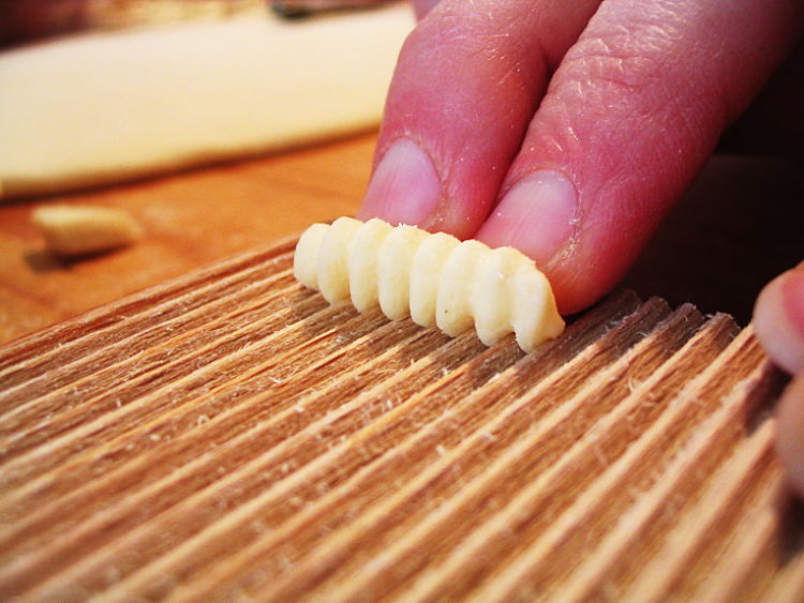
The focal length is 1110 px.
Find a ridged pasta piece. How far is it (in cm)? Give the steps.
Pixel: (429, 280)
Edge pixels: (296, 247), (557, 312)
Size in pixels = sqrt((557 - 296)^2 + (312 - 247)^2) = 269 px
Real size ≈ 3.1 cm
Distance from the camera = focal length * real size / size in pixels = 1110 * 3.1 / 269 = 12.8 cm
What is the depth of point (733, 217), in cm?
17.8
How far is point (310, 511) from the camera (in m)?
0.10
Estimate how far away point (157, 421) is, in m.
0.12
